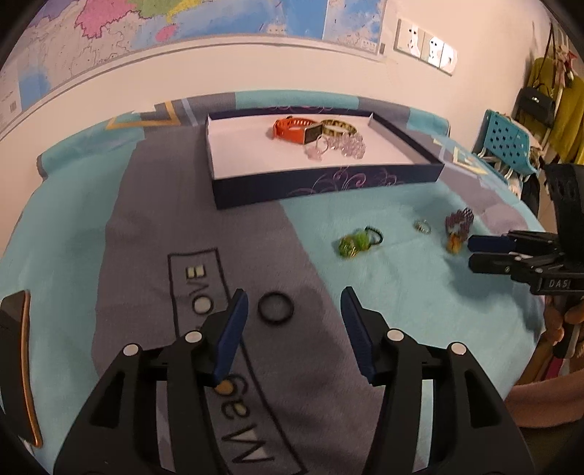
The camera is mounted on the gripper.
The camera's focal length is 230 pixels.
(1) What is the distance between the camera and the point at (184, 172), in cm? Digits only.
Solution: 22.2
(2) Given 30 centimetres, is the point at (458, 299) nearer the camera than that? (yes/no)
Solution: Yes.
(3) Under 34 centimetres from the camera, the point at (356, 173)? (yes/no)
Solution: Yes.
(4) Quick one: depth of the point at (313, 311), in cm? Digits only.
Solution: 13.6
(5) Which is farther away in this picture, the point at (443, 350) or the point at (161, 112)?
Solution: point at (161, 112)
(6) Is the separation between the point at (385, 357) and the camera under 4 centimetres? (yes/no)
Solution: No.
